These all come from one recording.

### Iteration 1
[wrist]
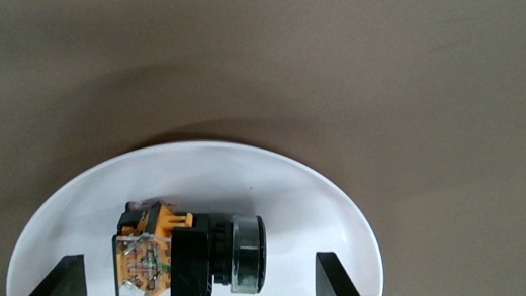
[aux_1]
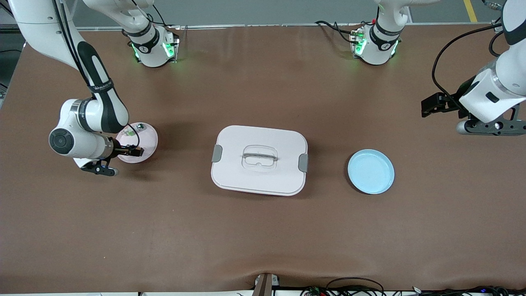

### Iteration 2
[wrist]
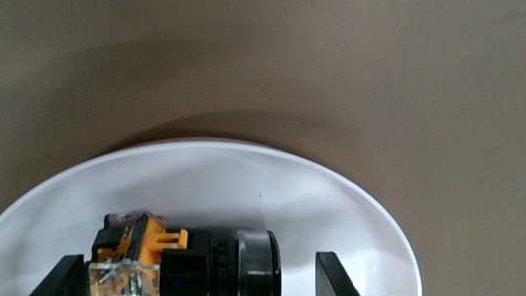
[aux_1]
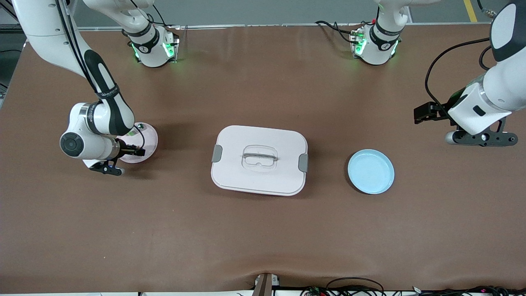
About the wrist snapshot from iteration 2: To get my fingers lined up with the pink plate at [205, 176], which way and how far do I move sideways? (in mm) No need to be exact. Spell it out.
Right by three millimetres.
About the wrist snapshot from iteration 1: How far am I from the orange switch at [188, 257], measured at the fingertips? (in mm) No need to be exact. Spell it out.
Seven millimetres.
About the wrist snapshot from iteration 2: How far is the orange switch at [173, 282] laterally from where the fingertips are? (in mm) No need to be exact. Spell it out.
Left by seven millimetres.
